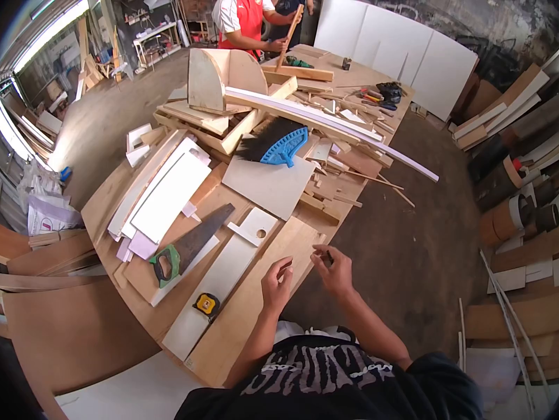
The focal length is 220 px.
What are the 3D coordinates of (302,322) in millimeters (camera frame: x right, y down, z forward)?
(145, 788, 1357)

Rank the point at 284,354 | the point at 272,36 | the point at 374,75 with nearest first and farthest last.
the point at 284,354 < the point at 374,75 < the point at 272,36

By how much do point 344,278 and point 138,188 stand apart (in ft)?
2.854

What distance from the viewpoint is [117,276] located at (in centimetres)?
71.3

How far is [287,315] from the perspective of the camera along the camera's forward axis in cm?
134.2

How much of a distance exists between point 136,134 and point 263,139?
0.783 metres

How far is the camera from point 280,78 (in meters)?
1.074

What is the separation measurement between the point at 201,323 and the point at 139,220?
0.468 meters

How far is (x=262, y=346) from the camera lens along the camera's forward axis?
425 mm

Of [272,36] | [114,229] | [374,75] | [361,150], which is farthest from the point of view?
[272,36]

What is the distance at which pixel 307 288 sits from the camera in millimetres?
1353

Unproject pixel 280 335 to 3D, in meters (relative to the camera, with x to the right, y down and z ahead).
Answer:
(-0.005, 0.401, 0.603)

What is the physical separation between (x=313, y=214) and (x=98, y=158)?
318.6cm

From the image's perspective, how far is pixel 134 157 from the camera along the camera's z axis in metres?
0.898

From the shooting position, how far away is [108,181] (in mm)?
975

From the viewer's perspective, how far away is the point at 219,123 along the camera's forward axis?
0.901 meters

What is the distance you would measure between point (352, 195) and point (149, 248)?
2.935 feet

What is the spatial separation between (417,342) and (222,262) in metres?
1.481

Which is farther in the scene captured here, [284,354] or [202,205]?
[202,205]

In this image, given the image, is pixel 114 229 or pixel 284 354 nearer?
pixel 284 354

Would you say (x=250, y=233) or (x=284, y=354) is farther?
(x=250, y=233)

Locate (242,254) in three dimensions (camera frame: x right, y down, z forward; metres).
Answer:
(-0.141, 0.169, 0.798)

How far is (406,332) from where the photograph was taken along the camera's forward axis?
1.133 metres
